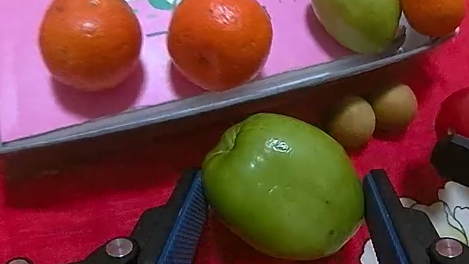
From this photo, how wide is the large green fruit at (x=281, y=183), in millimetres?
Something like 50 mm.
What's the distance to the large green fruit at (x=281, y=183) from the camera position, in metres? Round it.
Looks like 0.10 m.
